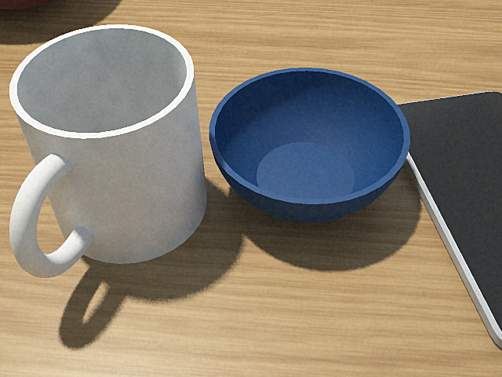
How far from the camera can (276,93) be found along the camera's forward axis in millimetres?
343

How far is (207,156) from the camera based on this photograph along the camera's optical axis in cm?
34.8

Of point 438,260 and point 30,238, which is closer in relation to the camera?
point 30,238

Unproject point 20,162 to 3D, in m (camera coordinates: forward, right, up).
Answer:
(0.348, -0.128, 0.015)

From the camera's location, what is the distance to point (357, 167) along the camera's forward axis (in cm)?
33.3

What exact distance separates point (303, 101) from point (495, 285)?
0.14 metres

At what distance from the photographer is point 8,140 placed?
1.181 feet

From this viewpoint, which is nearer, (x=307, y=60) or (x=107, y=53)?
(x=107, y=53)

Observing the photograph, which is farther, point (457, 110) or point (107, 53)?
point (457, 110)

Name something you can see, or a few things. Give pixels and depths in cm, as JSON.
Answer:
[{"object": "bowl", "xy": [308, 143], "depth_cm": 34.8}]

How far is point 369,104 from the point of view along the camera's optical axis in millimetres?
332

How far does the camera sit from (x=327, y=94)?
343mm

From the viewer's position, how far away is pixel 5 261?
30.3 cm

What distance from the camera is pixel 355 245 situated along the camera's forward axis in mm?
306

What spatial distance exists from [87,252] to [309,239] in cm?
10.7

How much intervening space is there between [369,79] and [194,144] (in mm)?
157

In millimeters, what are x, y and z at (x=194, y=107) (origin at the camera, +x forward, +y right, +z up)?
(271, -25, 35)

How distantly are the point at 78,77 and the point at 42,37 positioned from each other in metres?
0.15
